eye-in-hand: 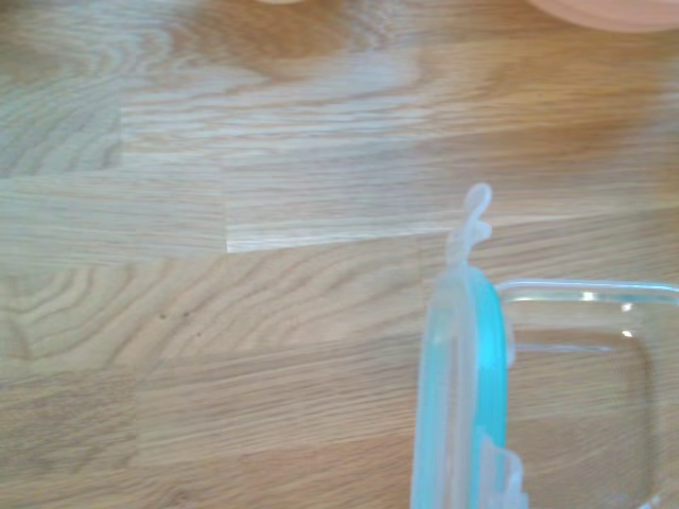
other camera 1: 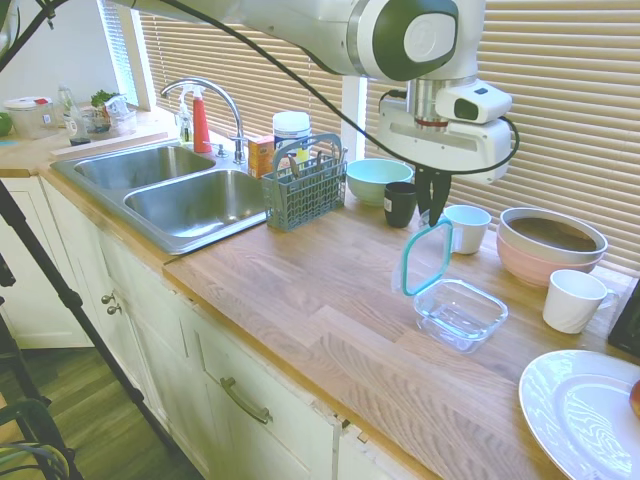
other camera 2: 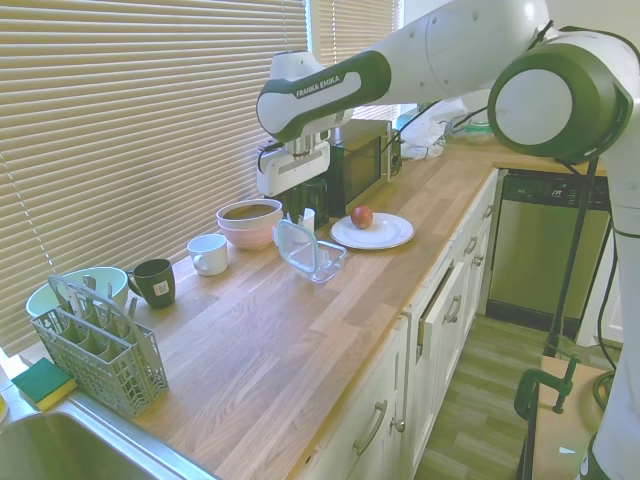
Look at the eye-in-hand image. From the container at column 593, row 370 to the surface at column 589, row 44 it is 17.7 centimetres.
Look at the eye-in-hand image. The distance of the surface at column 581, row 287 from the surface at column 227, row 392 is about 19.0 centimetres.
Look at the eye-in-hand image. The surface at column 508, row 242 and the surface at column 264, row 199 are 13.1 centimetres apart.
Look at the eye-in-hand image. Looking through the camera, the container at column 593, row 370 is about 32.8 centimetres away.
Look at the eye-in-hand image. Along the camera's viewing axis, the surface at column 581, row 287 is 33.4 centimetres out.
